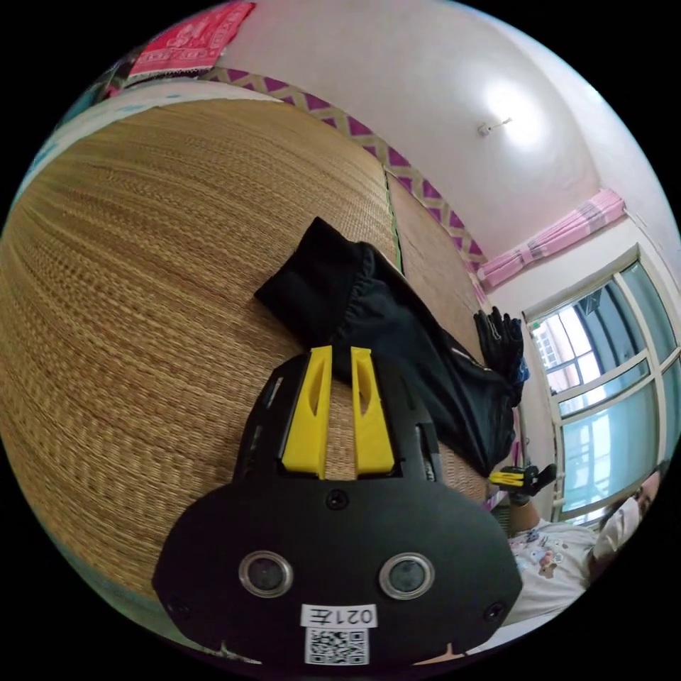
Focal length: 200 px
How far back from the lens is point (430, 197)?
137.8 cm, roughly.
Of point (486, 491) and point (323, 276), which one is farther from the camera?
I'd go with point (486, 491).
Please give distance of point (391, 440) from point (430, 197).
Approximately 201.2 cm.
